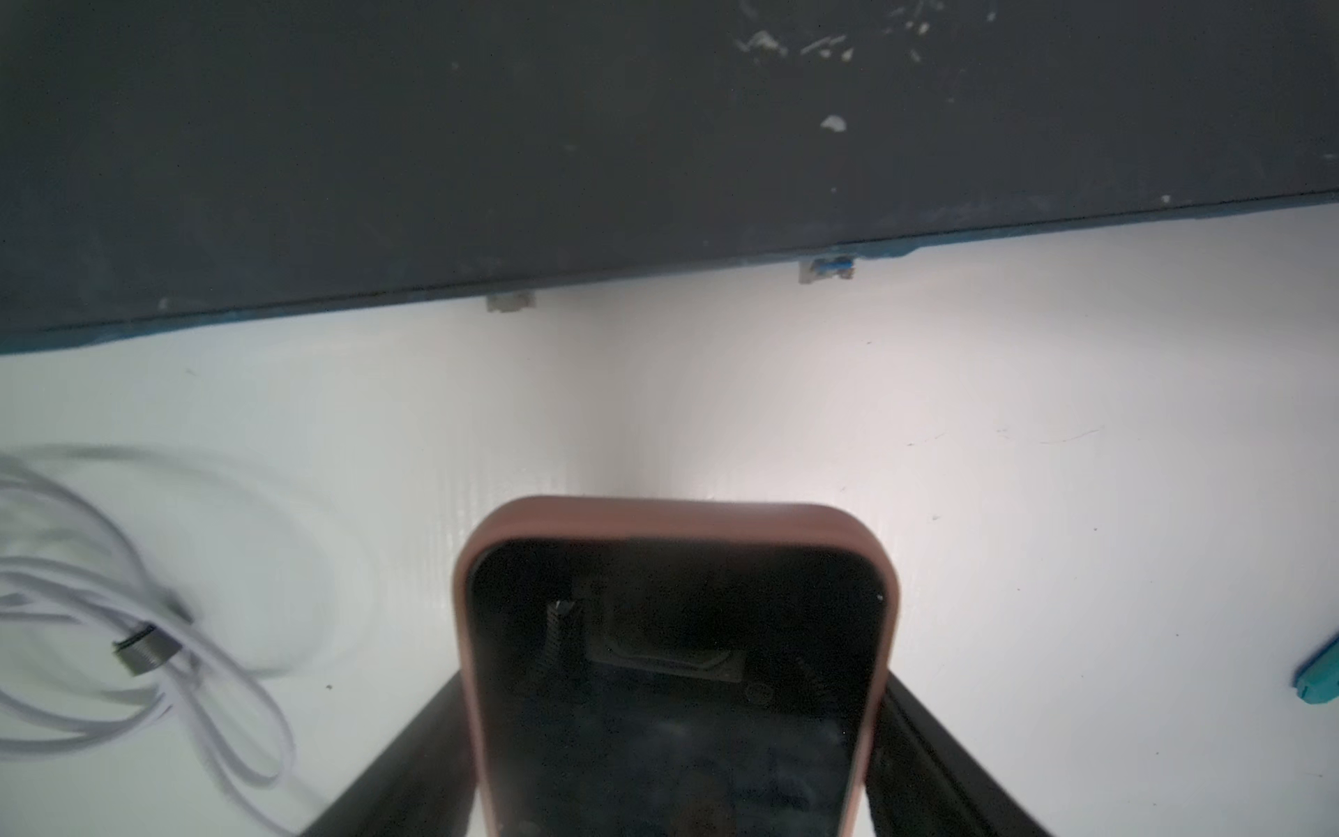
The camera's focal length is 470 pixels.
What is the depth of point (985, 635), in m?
0.231
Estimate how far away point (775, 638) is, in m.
0.078
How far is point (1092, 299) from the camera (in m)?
0.185
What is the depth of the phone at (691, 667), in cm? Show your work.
Actual size ≈ 7.2 cm
Edge pixels: (462, 667), (886, 667)
Apparent size = 886 − 462 = 424 px
Distance from the camera = focal length × actual size / apparent size = 470 × 7.2 / 424 = 8.0 cm
